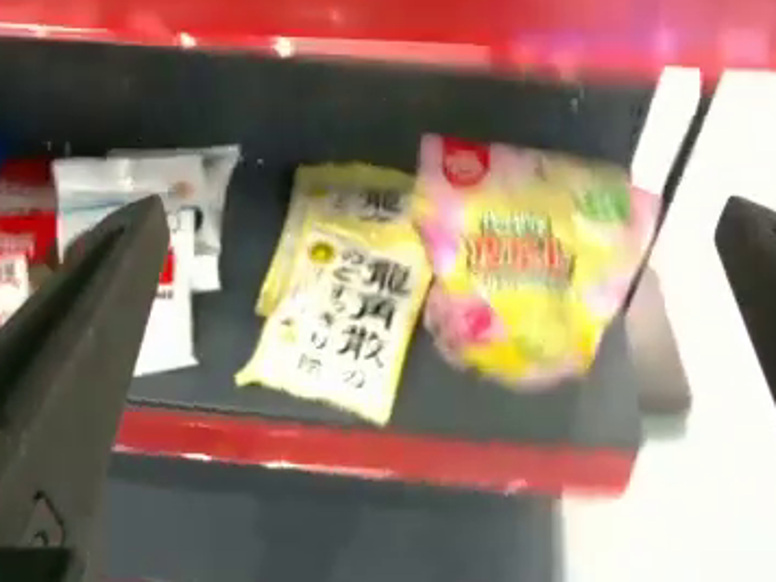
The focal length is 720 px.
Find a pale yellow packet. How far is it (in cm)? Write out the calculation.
Pixel: (341, 280)
Edge pixels: (287, 292), (412, 329)
Span in the image = √((412 − 287)² + (329 − 292)²) = 130 px
Actual span ≈ 11.6 cm
Distance = focal length × actual span / span in the image = 720 × 11.6 / 130 = 64.2 cm
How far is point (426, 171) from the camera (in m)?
0.535
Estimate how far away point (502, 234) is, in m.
0.532
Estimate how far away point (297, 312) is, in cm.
62.9
